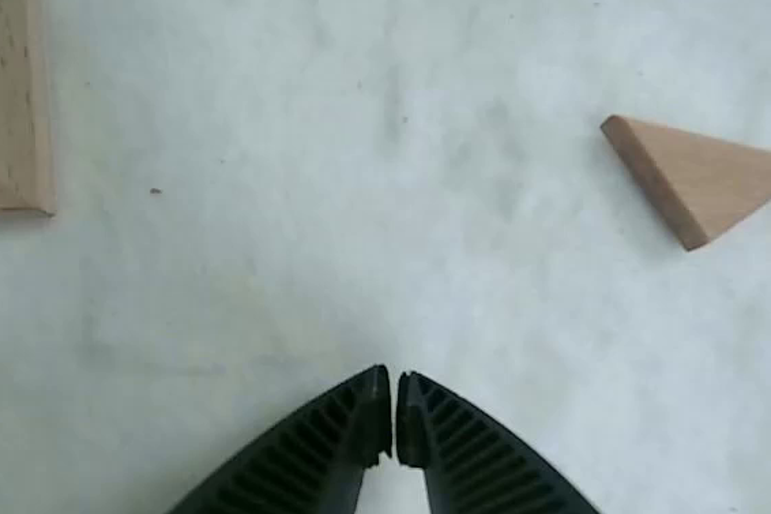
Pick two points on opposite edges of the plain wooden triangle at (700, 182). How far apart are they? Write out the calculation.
Actual size ≈ 2.8 cm
Edges: (685, 246), (711, 136)
Apparent size = √((711 − 685)² + (246 − 136)²) = 113 px
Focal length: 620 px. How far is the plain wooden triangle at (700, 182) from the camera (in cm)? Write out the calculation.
Depth = focal length × actual size / apparent size = 620 × 2.8 / 113 = 15.4 cm
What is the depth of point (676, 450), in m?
0.150
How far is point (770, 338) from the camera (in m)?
0.155
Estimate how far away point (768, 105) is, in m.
0.160
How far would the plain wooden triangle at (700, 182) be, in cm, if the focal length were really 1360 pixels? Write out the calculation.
Depth = focal length × actual size / apparent size = 1360 × 2.8 / 113 = 33.7 cm
